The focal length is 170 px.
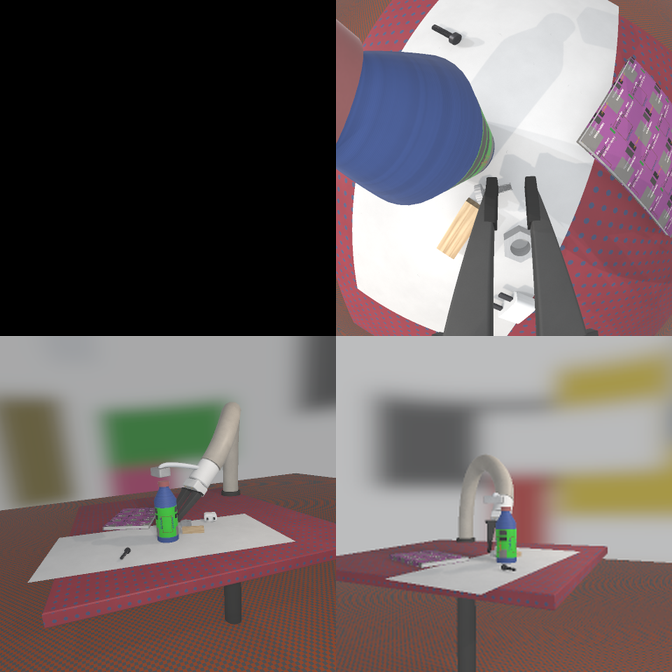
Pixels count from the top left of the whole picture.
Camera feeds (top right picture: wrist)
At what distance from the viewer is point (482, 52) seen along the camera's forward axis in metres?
0.168

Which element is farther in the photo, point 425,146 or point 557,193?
point 557,193

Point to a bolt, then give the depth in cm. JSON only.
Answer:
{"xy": [480, 192], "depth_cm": 15.6}

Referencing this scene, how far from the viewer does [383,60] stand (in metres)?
0.028

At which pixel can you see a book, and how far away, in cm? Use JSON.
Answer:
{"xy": [644, 145], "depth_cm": 16.0}

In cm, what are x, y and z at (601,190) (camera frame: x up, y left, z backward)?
(-2.6, -11.0, -17.5)

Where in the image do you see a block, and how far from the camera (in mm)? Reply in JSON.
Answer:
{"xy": [459, 229], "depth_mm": 160}

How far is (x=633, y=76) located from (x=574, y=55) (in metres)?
0.082

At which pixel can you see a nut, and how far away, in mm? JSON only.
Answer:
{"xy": [514, 251], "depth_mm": 168}

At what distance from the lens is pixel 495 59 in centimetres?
16.8

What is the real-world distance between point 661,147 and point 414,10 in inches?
15.90

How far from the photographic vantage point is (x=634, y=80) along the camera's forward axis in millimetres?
156

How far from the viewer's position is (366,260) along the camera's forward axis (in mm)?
179

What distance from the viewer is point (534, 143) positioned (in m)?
0.172

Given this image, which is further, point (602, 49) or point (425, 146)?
point (602, 49)

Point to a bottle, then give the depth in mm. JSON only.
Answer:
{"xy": [388, 116], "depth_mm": 30}

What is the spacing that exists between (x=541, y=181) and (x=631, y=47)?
0.807 ft

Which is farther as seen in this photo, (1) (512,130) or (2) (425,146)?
(1) (512,130)

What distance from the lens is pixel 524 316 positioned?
15.8 centimetres

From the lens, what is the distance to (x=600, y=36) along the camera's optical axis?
0.545 feet

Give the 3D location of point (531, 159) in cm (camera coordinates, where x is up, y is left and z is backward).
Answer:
(0.9, -2.7, -17.3)

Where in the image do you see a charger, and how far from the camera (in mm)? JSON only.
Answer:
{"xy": [514, 307], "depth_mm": 157}

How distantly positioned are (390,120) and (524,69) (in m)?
0.175
